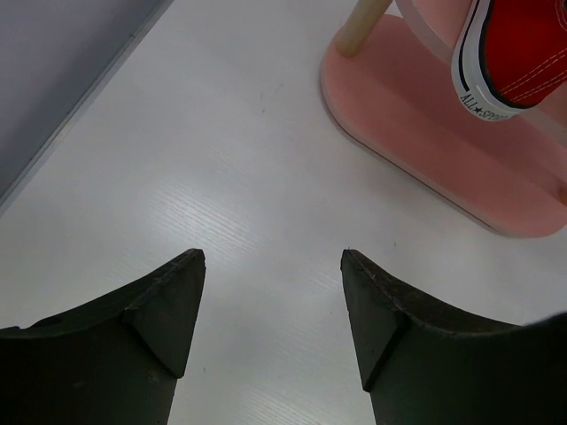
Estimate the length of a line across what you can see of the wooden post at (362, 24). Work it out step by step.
True span: about 2.6 cm
Endpoints: (350, 16), (370, 30)
Apparent span = sqrt((370 - 350)^2 + (30 - 16)^2) = 24 px
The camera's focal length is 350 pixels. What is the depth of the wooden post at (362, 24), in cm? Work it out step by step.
Distance from the camera = focal length * true span / apparent span = 350 * 2.6 / 24 = 37.9 cm
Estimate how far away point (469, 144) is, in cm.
44.3
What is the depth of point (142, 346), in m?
0.087
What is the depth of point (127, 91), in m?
0.391
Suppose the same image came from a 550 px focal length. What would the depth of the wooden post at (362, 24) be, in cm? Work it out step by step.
Distance from the camera = focal length * true span / apparent span = 550 * 2.6 / 24 = 59.6 cm
